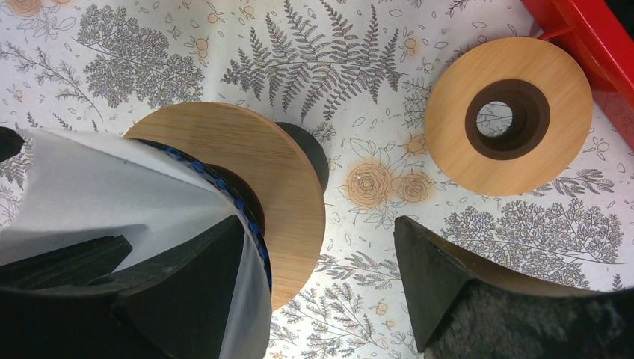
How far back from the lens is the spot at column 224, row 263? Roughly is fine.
12 cm.

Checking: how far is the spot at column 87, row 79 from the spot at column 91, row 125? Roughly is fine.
4 cm.

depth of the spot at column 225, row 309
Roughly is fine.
12 cm.

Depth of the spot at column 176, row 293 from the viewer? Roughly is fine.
8 cm.

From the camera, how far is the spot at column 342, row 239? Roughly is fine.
31 cm.

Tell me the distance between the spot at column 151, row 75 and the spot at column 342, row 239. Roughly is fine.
24 cm.

